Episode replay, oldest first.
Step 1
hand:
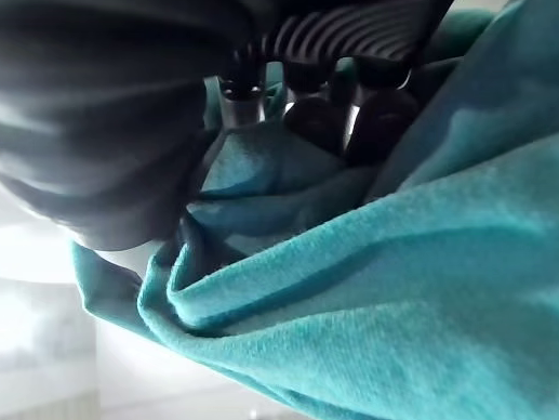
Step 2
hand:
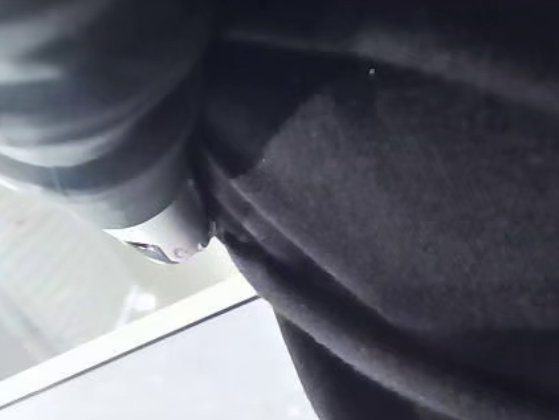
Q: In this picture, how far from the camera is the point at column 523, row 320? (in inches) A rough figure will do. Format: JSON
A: {"value_in": 3}
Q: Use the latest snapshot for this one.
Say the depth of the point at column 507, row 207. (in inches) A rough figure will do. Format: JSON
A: {"value_in": 3}
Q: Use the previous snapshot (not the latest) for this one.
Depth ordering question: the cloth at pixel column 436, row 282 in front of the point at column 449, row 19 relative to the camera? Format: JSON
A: {"value": true}
